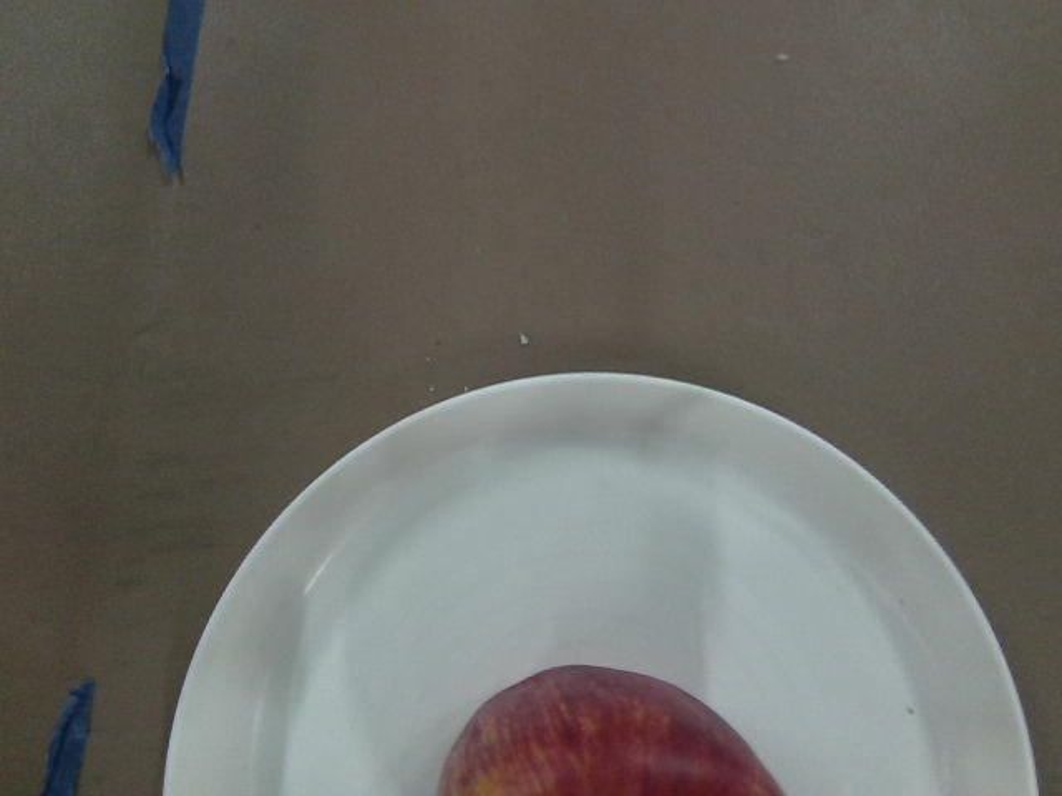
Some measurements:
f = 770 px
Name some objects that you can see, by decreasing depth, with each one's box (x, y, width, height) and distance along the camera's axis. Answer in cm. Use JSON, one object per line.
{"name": "blue tape strip", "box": [149, 0, 55, 176], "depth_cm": 20.2}
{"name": "blue tape strip", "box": [41, 680, 54, 116], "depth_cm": 18.4}
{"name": "white plate", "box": [164, 375, 873, 421], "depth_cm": 18.1}
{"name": "red apple", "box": [436, 665, 346, 131], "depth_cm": 12.7}

